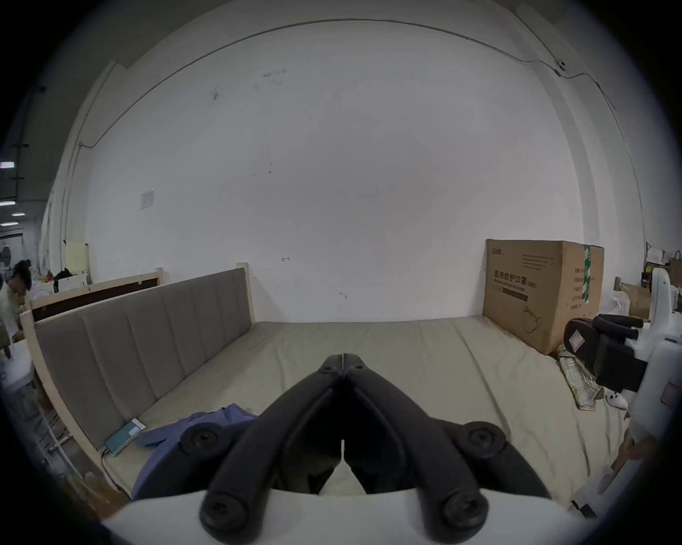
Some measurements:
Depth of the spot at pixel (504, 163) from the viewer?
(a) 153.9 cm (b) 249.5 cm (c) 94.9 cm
c
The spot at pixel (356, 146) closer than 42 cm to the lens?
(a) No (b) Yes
a
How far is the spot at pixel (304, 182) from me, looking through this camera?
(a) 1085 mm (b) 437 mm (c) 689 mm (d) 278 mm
a
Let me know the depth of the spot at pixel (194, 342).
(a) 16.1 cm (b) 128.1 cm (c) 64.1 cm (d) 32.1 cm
c
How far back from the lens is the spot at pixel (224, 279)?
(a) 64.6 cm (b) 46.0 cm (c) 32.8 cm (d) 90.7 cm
d
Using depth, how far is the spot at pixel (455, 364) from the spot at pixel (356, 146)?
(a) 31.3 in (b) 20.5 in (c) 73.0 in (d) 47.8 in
d
